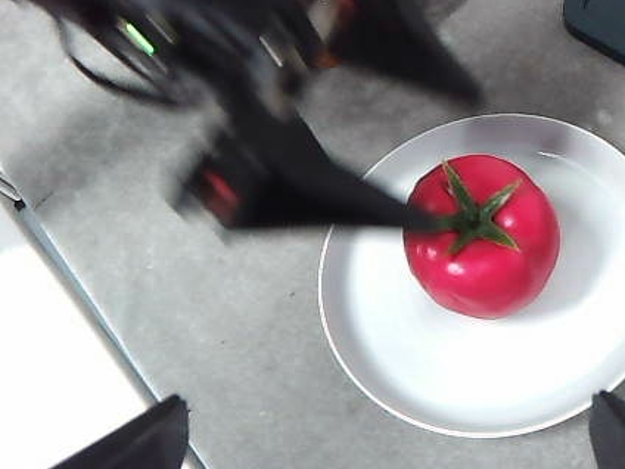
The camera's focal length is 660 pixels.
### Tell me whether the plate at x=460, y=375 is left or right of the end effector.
Right.

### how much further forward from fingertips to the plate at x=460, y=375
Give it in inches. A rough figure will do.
8in.

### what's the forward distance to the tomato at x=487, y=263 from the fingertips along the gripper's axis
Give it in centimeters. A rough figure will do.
17cm.

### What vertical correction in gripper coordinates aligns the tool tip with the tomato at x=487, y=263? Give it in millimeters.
39mm down.

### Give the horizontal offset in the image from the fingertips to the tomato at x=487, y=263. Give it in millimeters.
43mm right.

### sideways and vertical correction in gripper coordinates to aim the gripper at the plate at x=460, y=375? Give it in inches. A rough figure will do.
1in right; 4in down.

